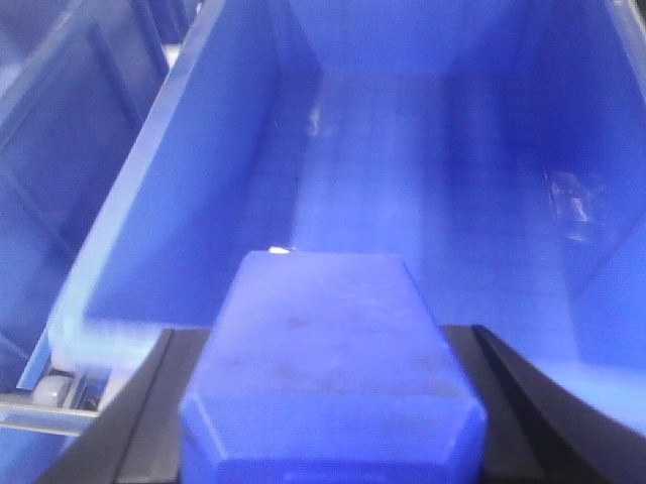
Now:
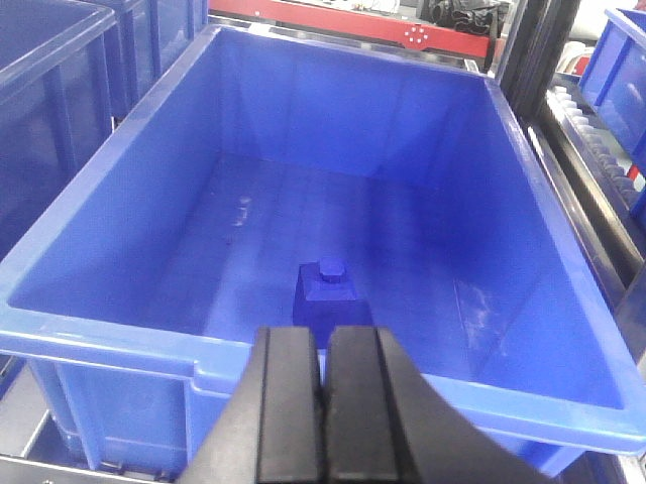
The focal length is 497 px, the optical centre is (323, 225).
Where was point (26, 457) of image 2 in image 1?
hidden
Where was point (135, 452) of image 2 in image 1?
hidden
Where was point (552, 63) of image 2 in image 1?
out of view
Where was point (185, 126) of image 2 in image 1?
[232, 64]
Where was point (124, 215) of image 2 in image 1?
[184, 185]
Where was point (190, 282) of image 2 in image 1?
[265, 227]
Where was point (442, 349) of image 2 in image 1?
[535, 273]
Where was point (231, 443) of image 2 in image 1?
on the gripper
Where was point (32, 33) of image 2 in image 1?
out of view
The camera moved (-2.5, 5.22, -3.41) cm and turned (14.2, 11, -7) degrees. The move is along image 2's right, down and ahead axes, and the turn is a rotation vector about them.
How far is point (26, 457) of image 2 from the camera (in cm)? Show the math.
Same point in image 1: hidden, so can't triangulate
Depth ≈ 34.5 cm
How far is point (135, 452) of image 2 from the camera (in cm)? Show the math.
Same point in image 1: hidden, so can't triangulate
Depth ≈ 33.1 cm
